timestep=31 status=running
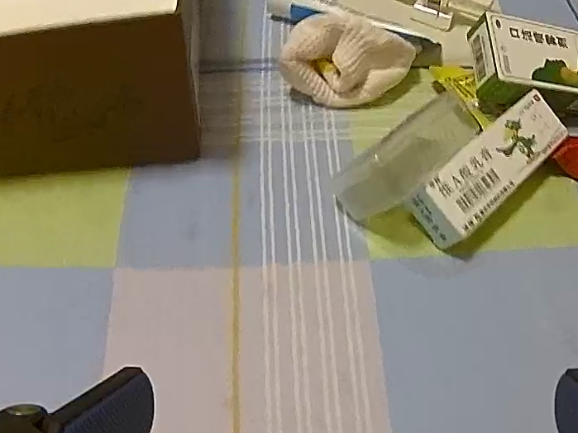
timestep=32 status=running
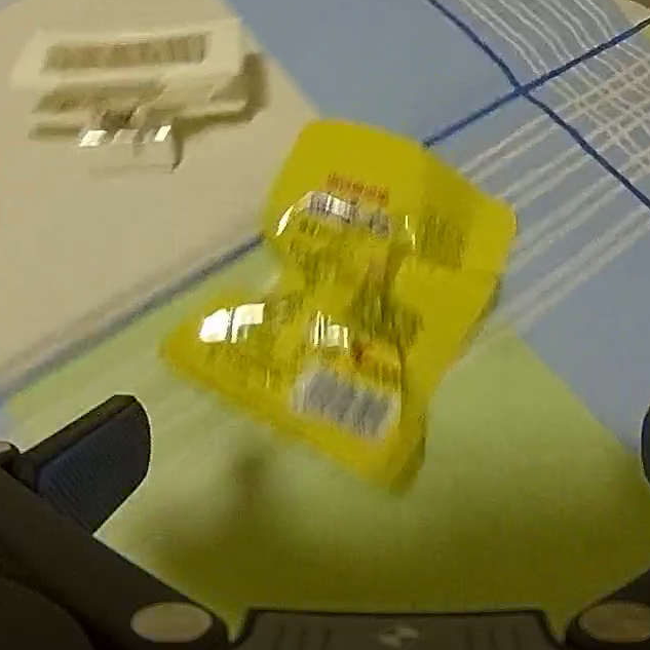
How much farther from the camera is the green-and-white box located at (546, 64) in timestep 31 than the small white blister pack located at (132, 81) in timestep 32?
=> 14.8 cm.
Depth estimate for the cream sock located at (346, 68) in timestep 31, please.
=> 39.2 cm.
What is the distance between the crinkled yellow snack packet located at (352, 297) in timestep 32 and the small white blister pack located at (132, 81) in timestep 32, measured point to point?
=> 10.5 cm.
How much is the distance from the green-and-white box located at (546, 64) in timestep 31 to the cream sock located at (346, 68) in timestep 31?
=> 13.4 cm.
